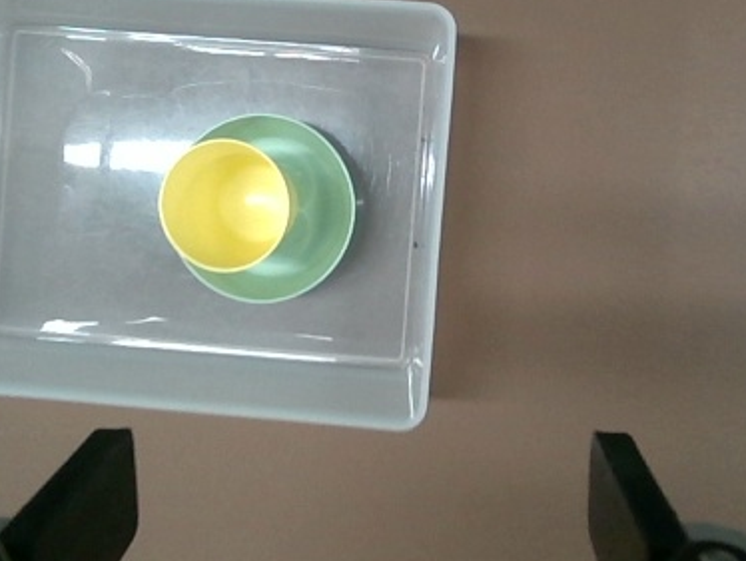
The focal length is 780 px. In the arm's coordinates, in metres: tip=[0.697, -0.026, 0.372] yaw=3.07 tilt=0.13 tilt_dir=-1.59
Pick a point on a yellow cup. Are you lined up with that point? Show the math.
Yellow cup: at (226, 206)
Where the gripper would land: (401, 297)
Error right in the image ≈ -0.106 m
Error up in the image ≈ 0.064 m
Image right, in the arm's axes = (cos(yaw), sin(yaw)) = (cos(3.07), sin(3.07)) = (-0.997, 0.072)
Image up, in the arm's axes = (-sin(yaw), cos(yaw)) = (-0.072, -0.997)
Move = error right · image right + error up · image up = -0.106 · (-0.997, 0.072) + 0.064 · (-0.072, -0.997) = (0.101, -0.071) m
New position = tip + move = (0.697, -0.026) + (0.101, -0.071) = (0.798, -0.097) m
Distance to move = √(0.101² + (-0.071)²) = 0.123 m
Lined up (within 0.02 m)? 0.123 ≥ 0.02, so no
